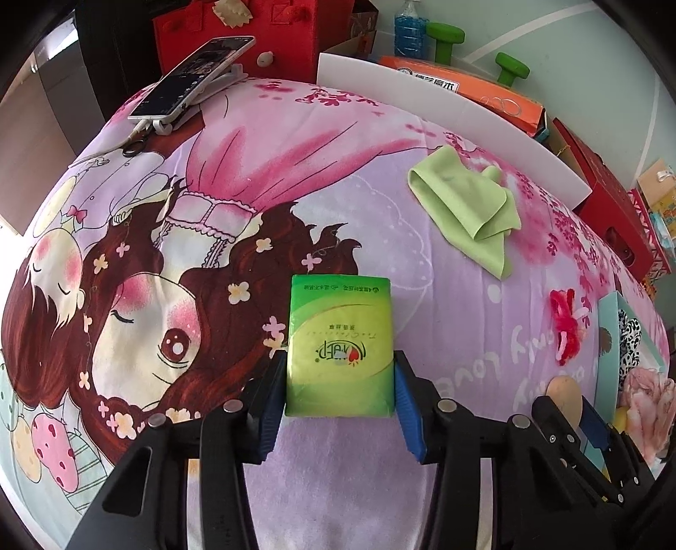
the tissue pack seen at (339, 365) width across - 4cm
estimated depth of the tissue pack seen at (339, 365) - 10cm
